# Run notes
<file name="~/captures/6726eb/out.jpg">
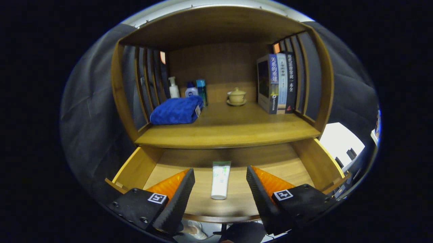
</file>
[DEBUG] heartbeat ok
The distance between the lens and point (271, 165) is 12 in.
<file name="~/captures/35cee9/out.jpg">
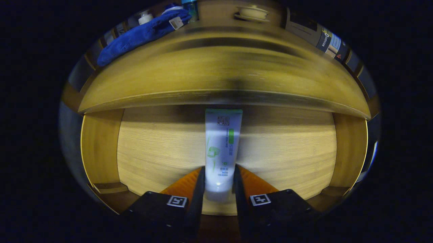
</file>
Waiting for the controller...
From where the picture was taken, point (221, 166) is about 5 in away.
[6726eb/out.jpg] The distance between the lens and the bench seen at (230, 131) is 12 in.
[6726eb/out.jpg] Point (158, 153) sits 14 in from the camera.
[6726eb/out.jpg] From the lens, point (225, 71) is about 20 in away.
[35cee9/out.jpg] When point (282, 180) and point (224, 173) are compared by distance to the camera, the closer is point (224, 173).
